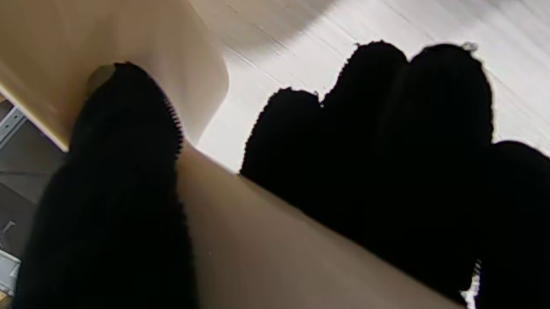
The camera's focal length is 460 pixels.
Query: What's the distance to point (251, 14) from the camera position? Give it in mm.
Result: around 234 millimetres
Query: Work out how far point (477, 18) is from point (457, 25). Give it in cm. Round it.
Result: around 1 centimetre
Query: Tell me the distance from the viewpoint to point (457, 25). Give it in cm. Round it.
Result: around 15 centimetres
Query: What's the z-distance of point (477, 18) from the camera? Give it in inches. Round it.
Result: around 6 inches
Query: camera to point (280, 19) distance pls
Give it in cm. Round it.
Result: around 22 centimetres
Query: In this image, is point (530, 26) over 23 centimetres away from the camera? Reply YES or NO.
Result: NO
